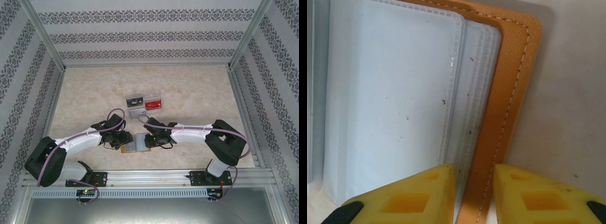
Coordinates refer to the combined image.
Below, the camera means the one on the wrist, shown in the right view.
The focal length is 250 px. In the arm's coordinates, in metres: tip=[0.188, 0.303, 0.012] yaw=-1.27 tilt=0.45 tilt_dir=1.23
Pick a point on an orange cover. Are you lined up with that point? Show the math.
Orange cover: at (515, 73)
Where the gripper would land: (475, 175)
Gap right in the picture ≈ 0.015 m
Gap up in the picture ≈ 0.040 m
Picture right, in the arm's axes = (cos(yaw), sin(yaw)) = (cos(-1.27), sin(-1.27)) = (0.296, -0.955)
Picture up, in the arm's axes = (-sin(yaw), cos(yaw)) = (0.955, 0.296)
Move = gap right · picture right + gap up · picture up = 0.015 · (0.296, -0.955) + 0.040 · (0.955, 0.296) = (0.043, -0.002) m
Target = tip + move = (0.188, 0.303) + (0.043, -0.002) = (0.231, 0.301) m
Length of the move = √(0.043² + (-0.002)²) = 0.043 m
Lined up (within 0.02 m)? 0.043 ≥ 0.02, so no
